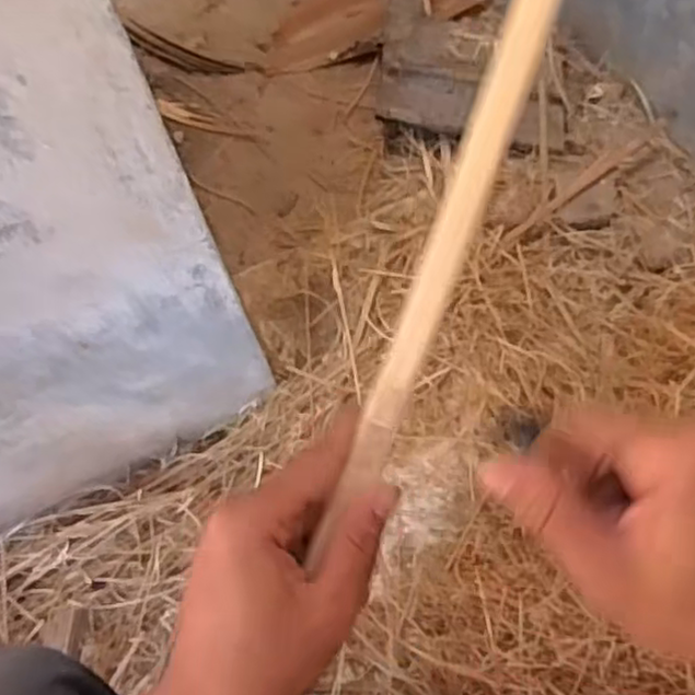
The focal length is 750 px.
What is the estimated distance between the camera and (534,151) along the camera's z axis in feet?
3.69

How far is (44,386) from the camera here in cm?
73.9

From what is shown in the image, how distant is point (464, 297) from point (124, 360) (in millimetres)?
454

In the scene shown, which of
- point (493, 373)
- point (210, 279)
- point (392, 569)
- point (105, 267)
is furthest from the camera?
point (493, 373)

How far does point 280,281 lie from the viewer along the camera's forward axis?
1085 millimetres

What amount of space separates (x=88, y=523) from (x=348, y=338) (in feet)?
1.29

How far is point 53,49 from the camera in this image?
19.52 inches

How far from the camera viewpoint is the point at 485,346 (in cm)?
97.6

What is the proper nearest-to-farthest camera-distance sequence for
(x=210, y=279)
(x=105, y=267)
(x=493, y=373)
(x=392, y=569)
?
(x=105, y=267)
(x=210, y=279)
(x=392, y=569)
(x=493, y=373)

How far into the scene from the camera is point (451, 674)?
0.75 m

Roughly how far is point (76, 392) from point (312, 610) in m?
0.54

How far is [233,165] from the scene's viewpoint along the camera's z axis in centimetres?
120.6

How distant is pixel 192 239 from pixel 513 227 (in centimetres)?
51.3

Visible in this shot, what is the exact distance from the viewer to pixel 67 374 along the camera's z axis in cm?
74.1

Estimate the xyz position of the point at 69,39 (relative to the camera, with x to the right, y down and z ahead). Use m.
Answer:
(-0.171, -0.187, 0.494)

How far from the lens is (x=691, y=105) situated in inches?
41.49

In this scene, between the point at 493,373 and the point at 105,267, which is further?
the point at 493,373

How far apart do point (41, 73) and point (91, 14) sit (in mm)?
51

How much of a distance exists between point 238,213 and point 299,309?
0.19m

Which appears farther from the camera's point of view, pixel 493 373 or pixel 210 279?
pixel 493 373

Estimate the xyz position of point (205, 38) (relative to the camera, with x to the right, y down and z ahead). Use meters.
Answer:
(-0.240, -0.521, 1.358)

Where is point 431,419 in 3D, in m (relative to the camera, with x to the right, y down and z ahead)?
(0.108, 0.095, 0.941)
